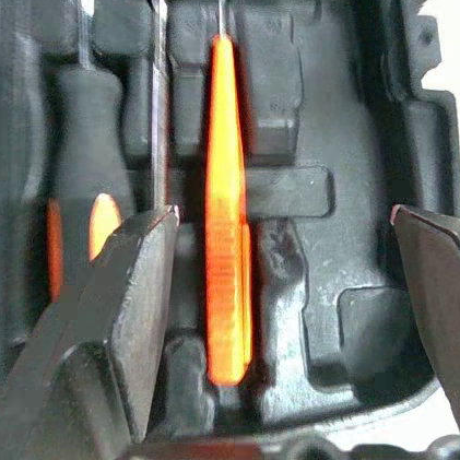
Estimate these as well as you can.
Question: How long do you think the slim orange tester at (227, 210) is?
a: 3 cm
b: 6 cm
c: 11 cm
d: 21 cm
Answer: c

